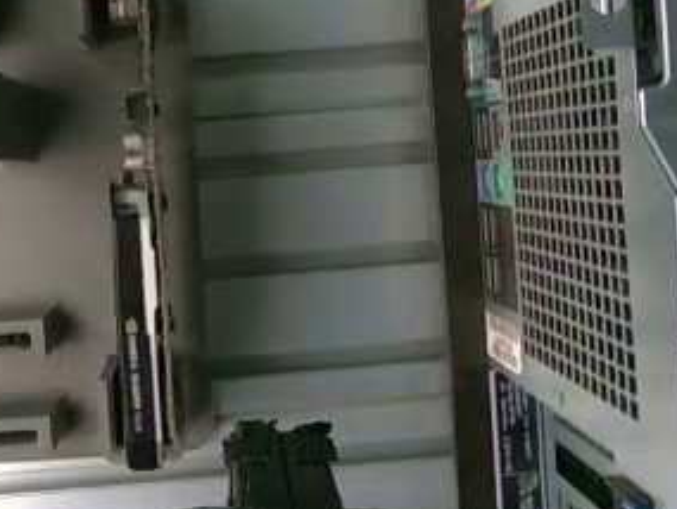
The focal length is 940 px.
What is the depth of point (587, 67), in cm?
24.6
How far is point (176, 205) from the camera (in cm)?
36.5
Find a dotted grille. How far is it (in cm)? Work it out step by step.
Position in the image: (559, 82)
Edges: (555, 6), (581, 386)
Size in pixels = sqrt((581 - 555)^2 + (386 - 6)^2) = 381 px
Real size ≈ 10.9 cm
Distance from the camera = focal length * real size / size in pixels = 940 * 10.9 / 381 = 26.9 cm
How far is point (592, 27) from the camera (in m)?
0.220
